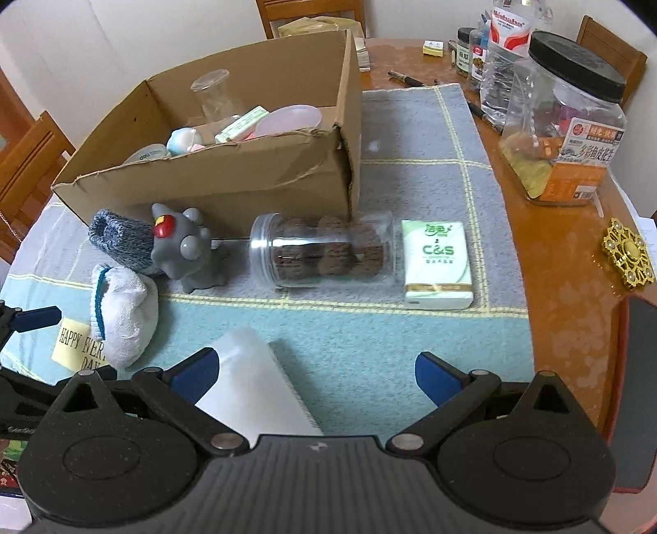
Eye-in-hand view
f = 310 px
<question>If this photo were mirrored left to right, would the white cloth @ (126, 321) end up on the right half?</question>
<answer>Yes</answer>
<question>If one arm comes in from the left edge of the photo and another from the right, which arm is farther from the white cloth @ (126, 321), right or left?</question>
<answer>Right</answer>
